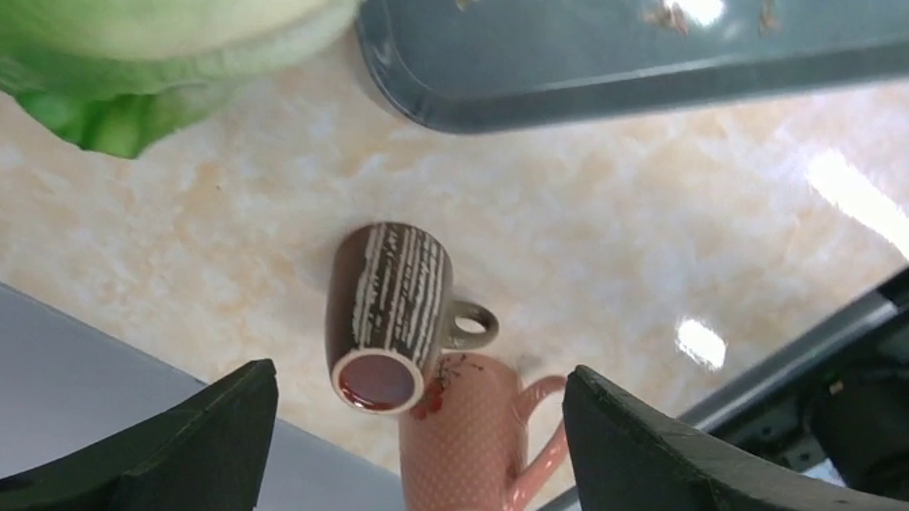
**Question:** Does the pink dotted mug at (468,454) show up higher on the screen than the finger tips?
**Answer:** no

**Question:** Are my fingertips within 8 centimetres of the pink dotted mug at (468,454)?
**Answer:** no

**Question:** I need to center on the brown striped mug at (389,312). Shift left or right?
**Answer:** left

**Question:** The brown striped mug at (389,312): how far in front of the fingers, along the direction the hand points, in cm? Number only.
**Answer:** 8.5

